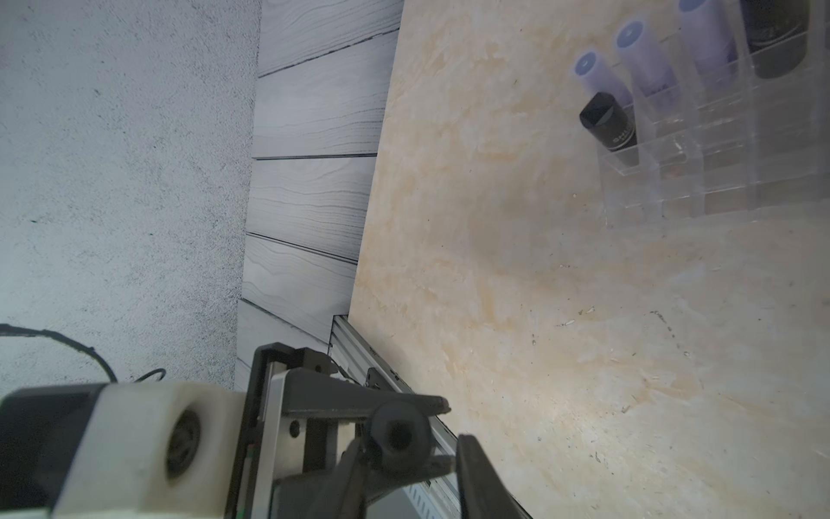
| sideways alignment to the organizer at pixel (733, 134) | right: 214 millimetres |
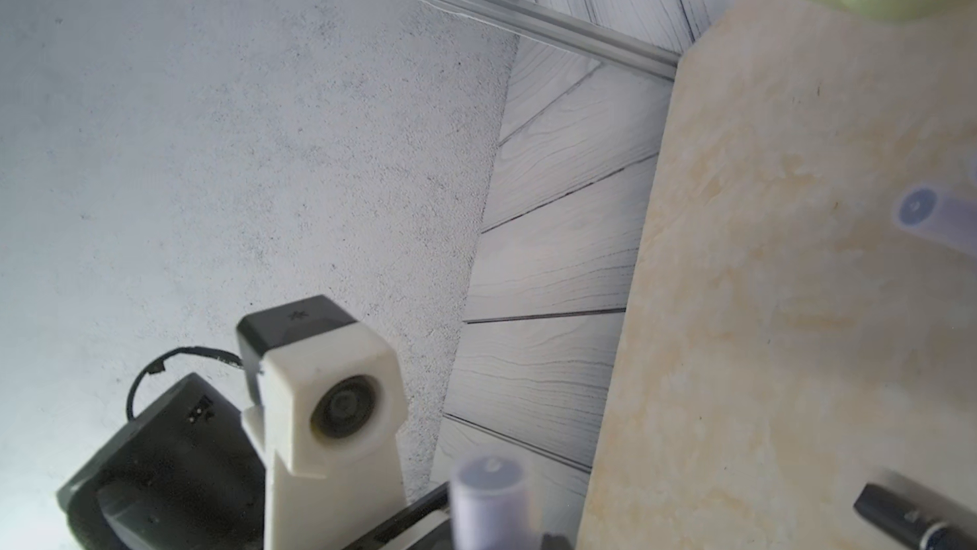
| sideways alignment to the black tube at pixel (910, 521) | right: 192 millimetres |
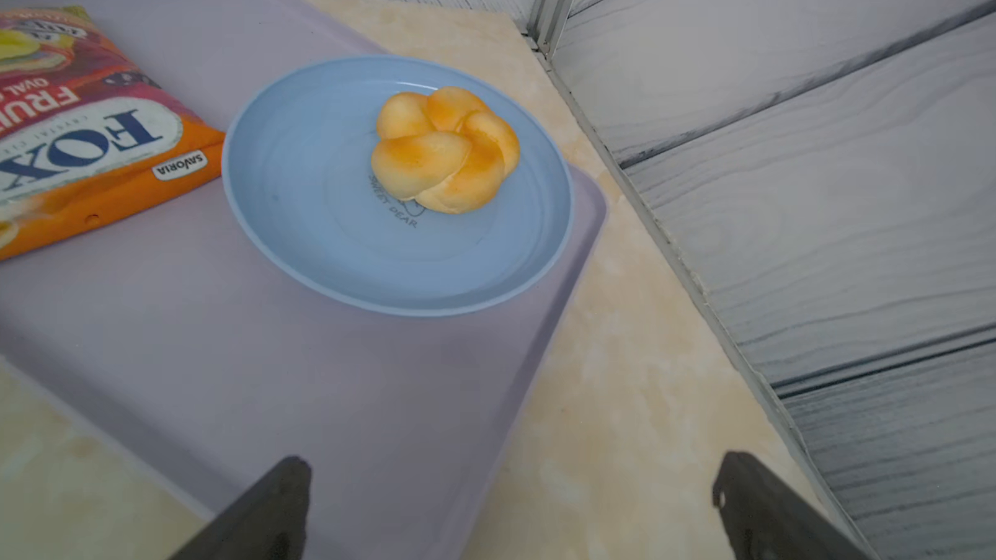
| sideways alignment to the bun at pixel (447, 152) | left: 37 millimetres |
